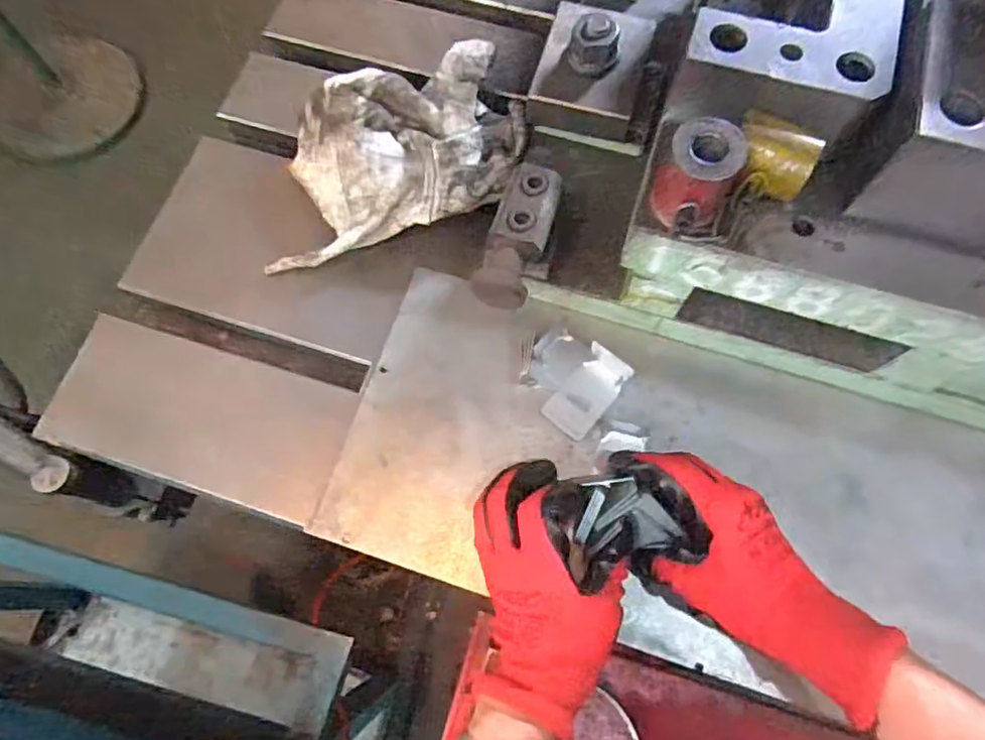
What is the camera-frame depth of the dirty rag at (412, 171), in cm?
50.3
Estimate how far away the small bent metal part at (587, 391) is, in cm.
45.2
